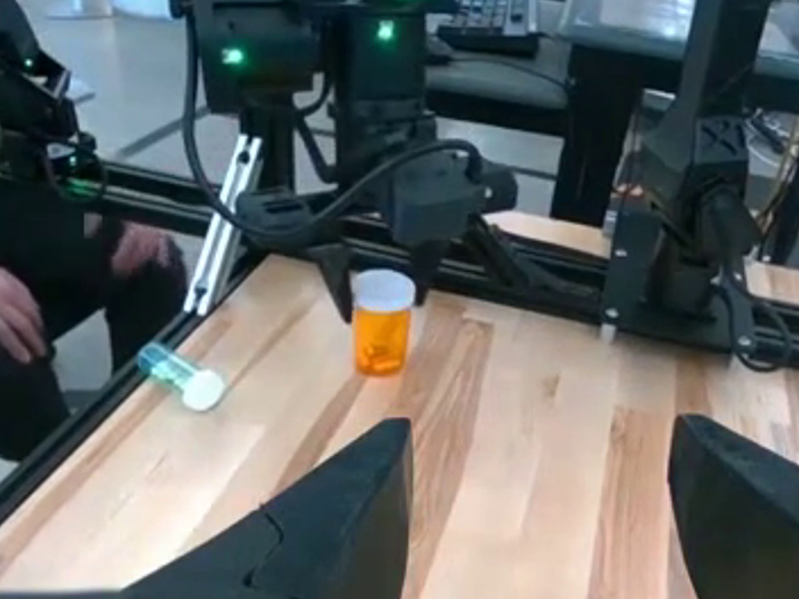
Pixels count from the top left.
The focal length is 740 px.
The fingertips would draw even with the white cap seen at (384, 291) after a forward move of 39.9 centimeters.
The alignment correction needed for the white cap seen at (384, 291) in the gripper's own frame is 7.6 centimeters left and 10.7 centimeters down.
